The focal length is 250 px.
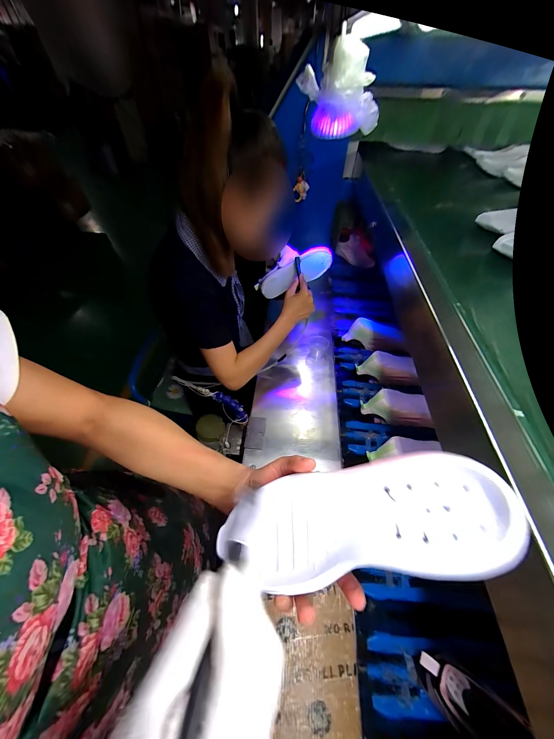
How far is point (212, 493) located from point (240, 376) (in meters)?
0.352

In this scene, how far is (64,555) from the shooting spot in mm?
199

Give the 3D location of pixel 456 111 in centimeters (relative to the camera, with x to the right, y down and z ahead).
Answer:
(57.5, -82.4, 81.4)

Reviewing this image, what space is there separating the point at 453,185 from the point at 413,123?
0.259m

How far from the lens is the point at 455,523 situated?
0.186 m

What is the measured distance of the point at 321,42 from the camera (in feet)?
2.346

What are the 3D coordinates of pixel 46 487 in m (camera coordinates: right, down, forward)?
(-0.179, 0.091, 0.197)

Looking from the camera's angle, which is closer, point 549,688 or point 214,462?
point 214,462

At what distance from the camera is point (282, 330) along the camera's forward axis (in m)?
0.650

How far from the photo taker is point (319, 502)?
0.772ft

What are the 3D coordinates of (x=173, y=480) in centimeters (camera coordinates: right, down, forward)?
(-12.6, 13.4, 30.9)

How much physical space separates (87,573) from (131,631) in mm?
99

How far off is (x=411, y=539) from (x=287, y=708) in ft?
1.370

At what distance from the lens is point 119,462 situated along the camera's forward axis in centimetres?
31.8

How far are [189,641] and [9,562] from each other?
12.1 cm

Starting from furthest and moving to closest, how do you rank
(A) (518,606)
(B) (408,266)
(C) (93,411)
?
(B) (408,266) → (A) (518,606) → (C) (93,411)

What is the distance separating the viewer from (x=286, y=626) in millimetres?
428

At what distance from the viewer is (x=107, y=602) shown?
25.8 cm

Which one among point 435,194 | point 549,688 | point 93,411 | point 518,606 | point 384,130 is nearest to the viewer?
point 93,411

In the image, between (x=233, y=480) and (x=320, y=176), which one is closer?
(x=233, y=480)

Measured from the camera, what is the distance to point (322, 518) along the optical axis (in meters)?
0.230

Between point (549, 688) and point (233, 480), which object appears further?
point (549, 688)

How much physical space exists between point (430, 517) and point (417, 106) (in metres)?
1.153
